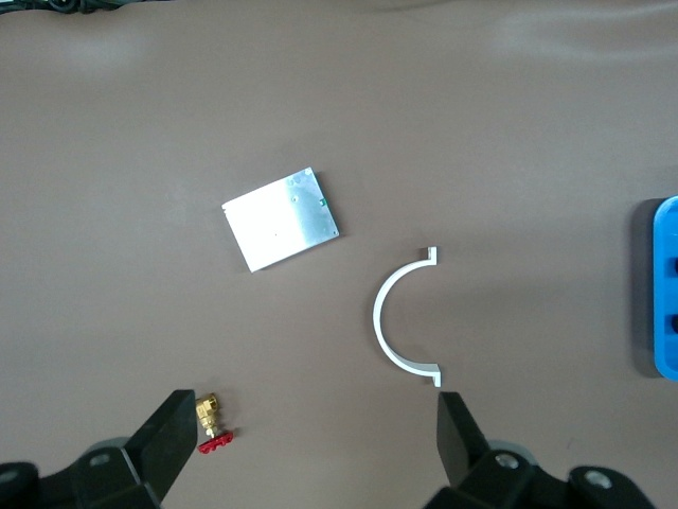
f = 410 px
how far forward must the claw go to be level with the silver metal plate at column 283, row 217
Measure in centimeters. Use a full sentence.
The axial distance from the jaws to the silver metal plate at column 283, row 217 is 39.4 cm.
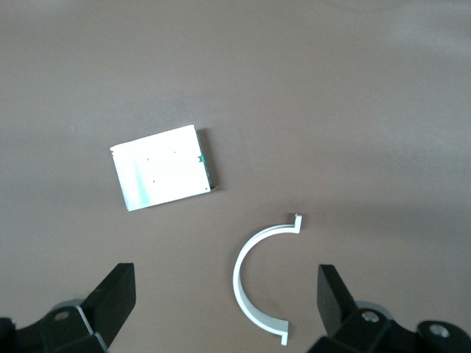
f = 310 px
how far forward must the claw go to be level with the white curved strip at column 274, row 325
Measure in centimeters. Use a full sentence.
The axial distance from the jaws to the white curved strip at column 274, row 325 is 29.0 cm.
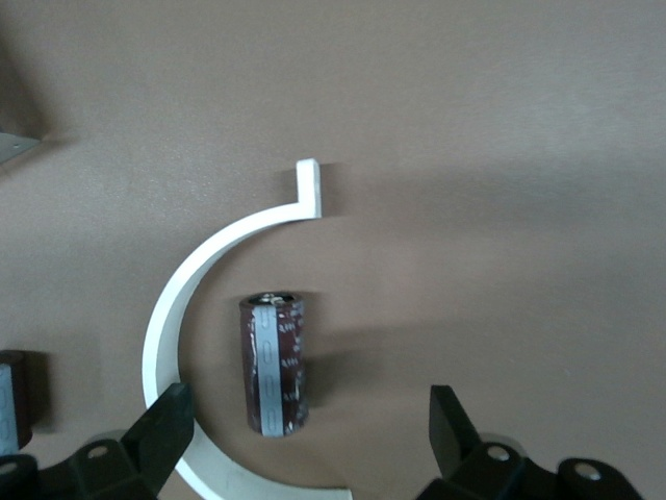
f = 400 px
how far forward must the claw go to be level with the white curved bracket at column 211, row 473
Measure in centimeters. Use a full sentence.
The axial distance from the jaws to the white curved bracket at column 211, row 473 is 3.2 cm.
